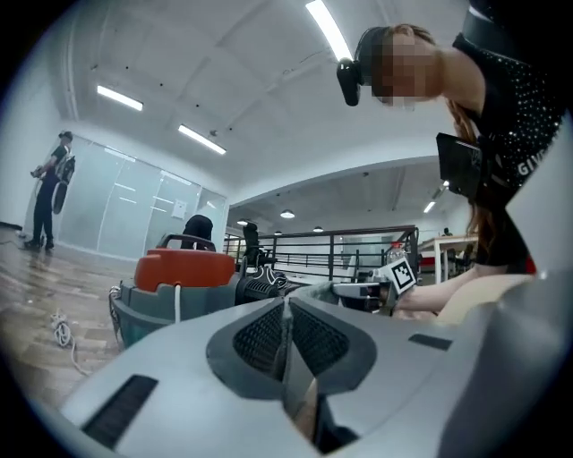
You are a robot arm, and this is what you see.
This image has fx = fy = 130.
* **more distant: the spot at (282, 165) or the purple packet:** Not in frame.
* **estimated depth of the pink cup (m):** No pink cup in view.
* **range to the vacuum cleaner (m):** 0.17
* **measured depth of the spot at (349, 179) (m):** 4.58
